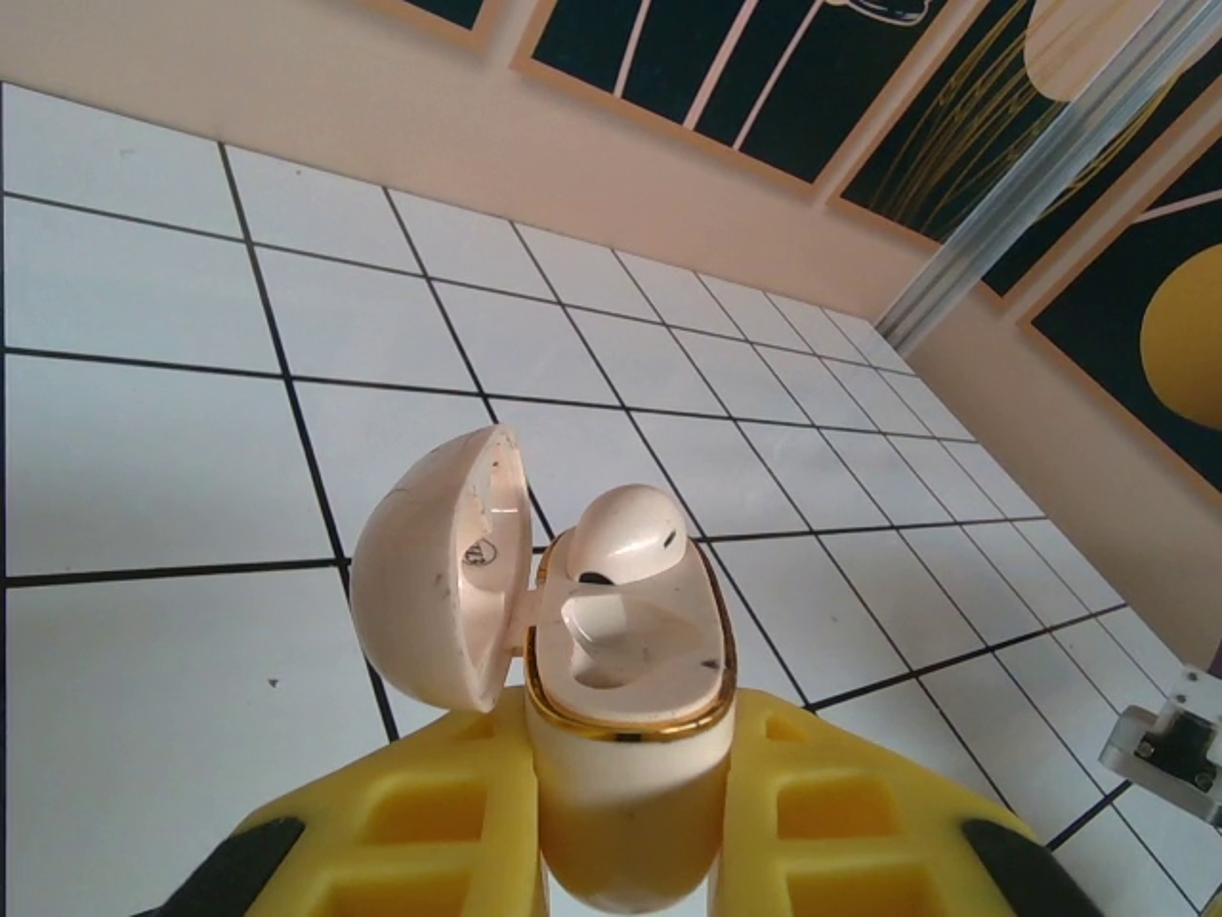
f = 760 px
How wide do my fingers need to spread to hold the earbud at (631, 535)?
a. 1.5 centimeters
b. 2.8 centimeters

a

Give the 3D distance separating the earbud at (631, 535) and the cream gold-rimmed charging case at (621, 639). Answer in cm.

1.4 centimeters.

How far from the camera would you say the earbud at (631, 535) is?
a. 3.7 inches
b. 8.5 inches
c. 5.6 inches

a

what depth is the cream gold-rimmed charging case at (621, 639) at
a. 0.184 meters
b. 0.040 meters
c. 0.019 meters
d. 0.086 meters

d

